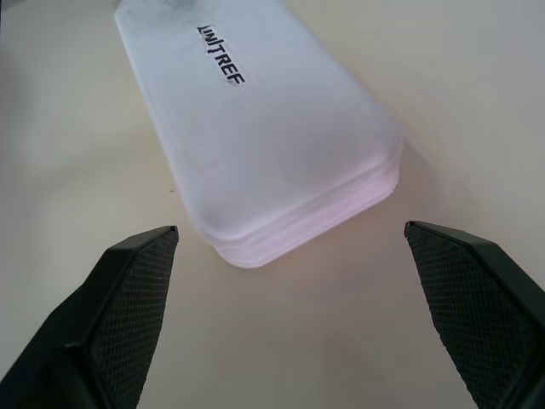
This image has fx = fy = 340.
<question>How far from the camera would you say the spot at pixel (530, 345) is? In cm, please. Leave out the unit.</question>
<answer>5.6</answer>
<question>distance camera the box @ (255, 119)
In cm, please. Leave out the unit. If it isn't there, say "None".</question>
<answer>13.3</answer>
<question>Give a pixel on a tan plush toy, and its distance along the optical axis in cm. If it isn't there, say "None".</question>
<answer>None</answer>
